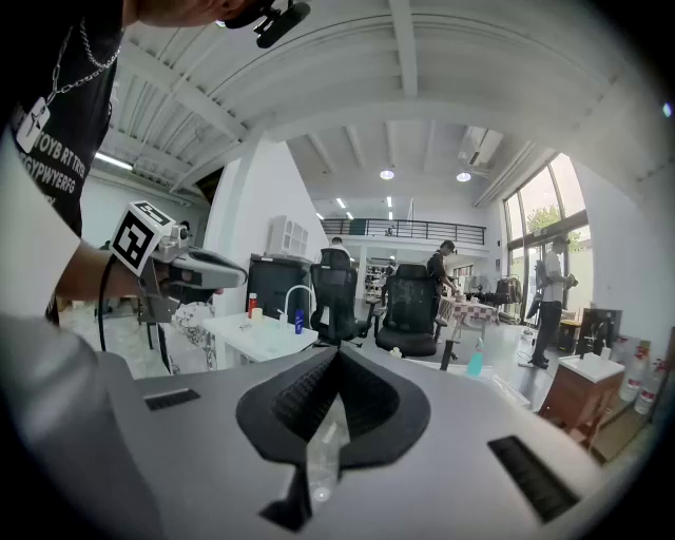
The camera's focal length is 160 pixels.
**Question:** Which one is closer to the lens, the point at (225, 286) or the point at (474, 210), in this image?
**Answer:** The point at (225, 286) is closer to the camera.

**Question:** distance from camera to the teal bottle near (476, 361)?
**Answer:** I'd estimate 0.64 meters.

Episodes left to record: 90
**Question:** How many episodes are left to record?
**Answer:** There are 90 episodes left to record.

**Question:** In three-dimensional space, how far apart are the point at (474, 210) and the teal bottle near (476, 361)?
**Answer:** Estimated: 7.37 meters.

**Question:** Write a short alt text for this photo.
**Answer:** Fisheye view from a gripper in a bright, high-ceilinged workspace with office chairs, tables and several people.

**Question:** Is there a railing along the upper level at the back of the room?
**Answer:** Yes, a dark railing runs along the upper level.

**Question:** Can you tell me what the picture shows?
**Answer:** A wide-angle view past dark gripper jaws shows a white workspace with black office chairs, a white sink counter, large windows and several people, one holding a device with a black-and-white marker cube.

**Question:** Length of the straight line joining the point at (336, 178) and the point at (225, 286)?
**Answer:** Best guess: 7.94 meters.

